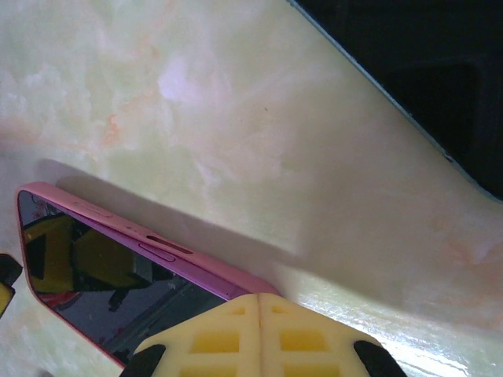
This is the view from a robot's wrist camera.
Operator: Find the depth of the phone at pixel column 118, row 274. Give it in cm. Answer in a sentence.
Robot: The camera is 13.3 centimetres from the phone at pixel column 118, row 274.
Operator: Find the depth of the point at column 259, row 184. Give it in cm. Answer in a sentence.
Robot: The camera is 10.7 centimetres from the point at column 259, row 184.
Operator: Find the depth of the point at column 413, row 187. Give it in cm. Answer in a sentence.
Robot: The camera is 8.5 centimetres from the point at column 413, row 187.
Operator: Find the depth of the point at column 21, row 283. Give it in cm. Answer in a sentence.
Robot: The camera is 20.2 centimetres from the point at column 21, row 283.
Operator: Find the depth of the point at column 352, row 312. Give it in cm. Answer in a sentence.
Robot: The camera is 10.1 centimetres from the point at column 352, row 312.
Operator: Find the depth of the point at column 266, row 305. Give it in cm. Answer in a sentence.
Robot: The camera is 8.1 centimetres from the point at column 266, row 305.
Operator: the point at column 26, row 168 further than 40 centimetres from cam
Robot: Nope.
